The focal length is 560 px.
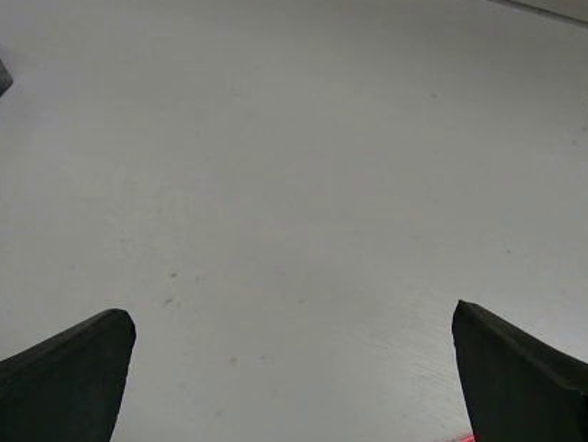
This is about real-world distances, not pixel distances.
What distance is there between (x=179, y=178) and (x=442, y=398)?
34.5 centimetres

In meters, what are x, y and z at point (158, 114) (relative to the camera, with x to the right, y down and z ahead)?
(-0.155, -0.122, 0.653)

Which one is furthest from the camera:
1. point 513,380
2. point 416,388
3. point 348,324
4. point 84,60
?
point 84,60

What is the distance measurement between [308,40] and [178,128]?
19.4cm

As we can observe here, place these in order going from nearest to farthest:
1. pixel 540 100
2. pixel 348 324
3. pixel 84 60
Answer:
pixel 348 324, pixel 540 100, pixel 84 60

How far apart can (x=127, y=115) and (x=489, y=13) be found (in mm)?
451

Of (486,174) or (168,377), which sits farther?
(486,174)

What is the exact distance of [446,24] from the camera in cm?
68.2

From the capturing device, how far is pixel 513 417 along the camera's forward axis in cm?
9.8

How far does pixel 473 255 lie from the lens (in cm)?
52.8

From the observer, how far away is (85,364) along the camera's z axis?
12.4 centimetres

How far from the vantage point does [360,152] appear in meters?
0.60

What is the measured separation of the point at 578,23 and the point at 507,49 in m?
0.10

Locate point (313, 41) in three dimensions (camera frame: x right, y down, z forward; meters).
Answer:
(0.024, -0.216, 0.687)

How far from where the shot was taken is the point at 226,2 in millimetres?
738

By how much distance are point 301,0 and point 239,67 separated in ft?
0.43

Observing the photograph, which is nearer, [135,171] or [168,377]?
[168,377]

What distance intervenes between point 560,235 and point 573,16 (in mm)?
313

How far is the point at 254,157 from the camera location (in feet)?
2.00

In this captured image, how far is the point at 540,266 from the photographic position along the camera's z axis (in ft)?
1.69

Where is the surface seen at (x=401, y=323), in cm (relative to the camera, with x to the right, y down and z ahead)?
(9.7, 9.3, 50.2)

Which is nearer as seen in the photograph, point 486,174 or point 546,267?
point 546,267

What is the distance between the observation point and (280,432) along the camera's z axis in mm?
465
